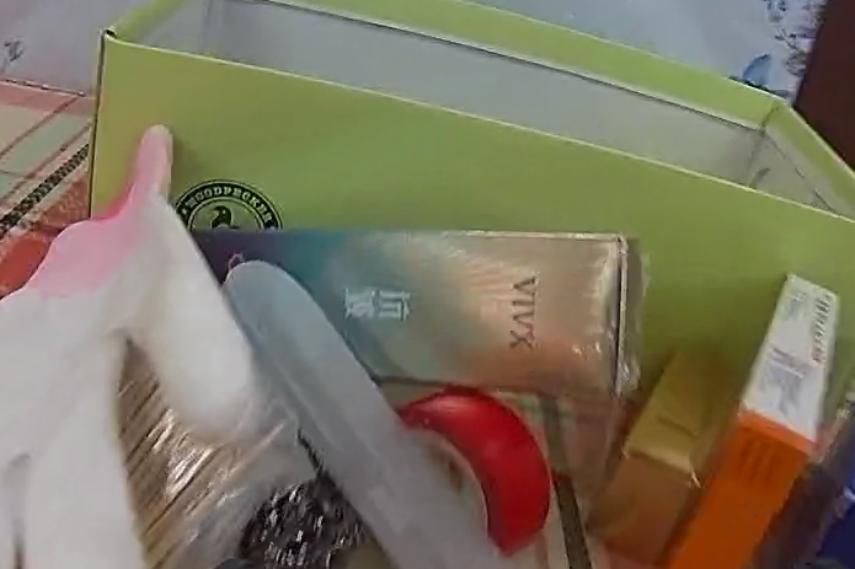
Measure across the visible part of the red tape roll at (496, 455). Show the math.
Physical size ≈ 4.1 cm
Edge pixels: (440, 391), (543, 525)
Size in the image = √((543 - 440)² + (525 - 391)²) = 169 px
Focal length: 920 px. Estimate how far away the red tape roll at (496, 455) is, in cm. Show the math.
Depth = focal length × physical size / size in the image = 920 × 4.1 / 169 = 22.3 cm
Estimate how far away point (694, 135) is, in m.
0.433
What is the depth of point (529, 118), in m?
0.420
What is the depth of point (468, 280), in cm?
22.0
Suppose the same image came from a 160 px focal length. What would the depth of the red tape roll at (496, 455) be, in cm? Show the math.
Depth = focal length × physical size / size in the image = 160 × 4.1 / 169 = 3.9 cm
